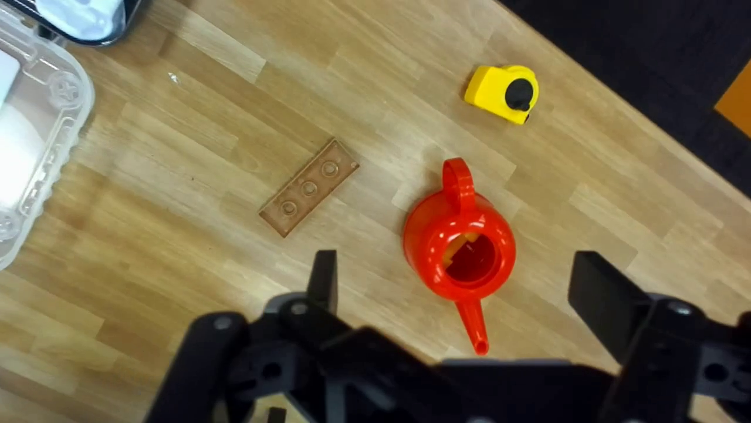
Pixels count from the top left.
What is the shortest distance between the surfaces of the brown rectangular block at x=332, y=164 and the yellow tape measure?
roughly 12.7 cm
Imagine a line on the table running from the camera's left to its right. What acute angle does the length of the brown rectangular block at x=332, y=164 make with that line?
roughly 44°
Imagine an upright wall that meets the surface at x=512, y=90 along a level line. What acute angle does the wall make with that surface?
roughly 83°
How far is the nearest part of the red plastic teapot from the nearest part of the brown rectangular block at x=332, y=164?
roughly 7.3 cm
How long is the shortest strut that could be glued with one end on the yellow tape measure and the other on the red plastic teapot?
roughly 5.7 cm
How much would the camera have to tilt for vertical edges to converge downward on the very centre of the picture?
roughly 14°
